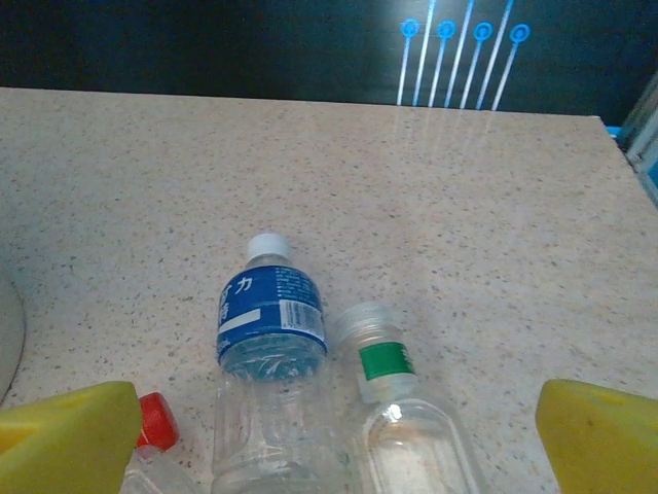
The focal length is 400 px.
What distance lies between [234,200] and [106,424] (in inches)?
11.78

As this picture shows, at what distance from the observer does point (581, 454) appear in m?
0.078

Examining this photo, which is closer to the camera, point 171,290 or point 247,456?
point 247,456

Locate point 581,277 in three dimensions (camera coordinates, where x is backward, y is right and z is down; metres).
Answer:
(-0.313, 0.197, 0.021)

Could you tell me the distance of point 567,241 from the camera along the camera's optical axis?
0.338m

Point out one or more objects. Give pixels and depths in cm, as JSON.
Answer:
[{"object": "green-labelled bottle", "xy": [386, 360], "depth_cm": 21.7}, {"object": "red cap", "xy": [156, 420], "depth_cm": 20.2}]

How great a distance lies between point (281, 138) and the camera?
42.8cm

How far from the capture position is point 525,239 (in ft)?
1.113

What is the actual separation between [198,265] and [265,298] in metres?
0.118

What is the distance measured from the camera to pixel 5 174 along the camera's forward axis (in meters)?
0.387

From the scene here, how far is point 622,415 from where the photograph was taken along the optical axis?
0.070 metres

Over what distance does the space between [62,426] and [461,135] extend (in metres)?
0.440

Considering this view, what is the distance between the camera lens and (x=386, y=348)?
0.222 m

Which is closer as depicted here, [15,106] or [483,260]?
[483,260]

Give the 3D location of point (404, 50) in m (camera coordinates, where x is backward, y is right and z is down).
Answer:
(-0.426, 0.079, -0.213)

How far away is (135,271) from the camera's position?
314 millimetres

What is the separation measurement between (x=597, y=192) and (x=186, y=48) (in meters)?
0.450

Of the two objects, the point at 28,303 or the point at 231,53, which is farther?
the point at 231,53
